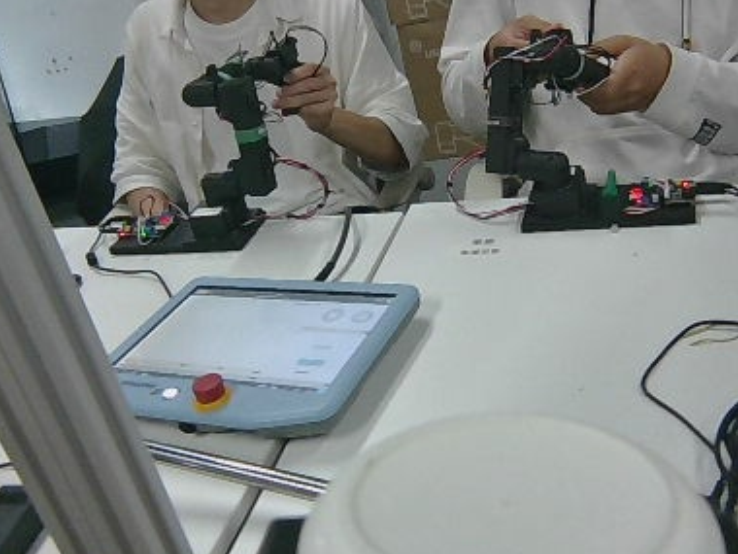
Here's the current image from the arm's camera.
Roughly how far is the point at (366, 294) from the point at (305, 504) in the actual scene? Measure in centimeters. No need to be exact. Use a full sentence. The 3D distance between the point at (366, 294) and the point at (305, 504) comes to 26 centimeters.
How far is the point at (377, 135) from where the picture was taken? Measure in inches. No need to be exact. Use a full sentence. Relative to the camera, the point at (377, 135) sits at a depth of 57 inches.
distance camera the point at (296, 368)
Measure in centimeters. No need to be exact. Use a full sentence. The point at (296, 368) appears at a camera distance of 87 centimeters.
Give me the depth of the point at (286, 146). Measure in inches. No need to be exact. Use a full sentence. Looking through the camera, the point at (286, 146) is about 58 inches away.
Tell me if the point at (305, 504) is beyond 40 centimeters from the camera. Yes
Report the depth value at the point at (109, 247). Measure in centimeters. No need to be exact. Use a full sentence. The point at (109, 247) appears at a camera distance of 125 centimeters.
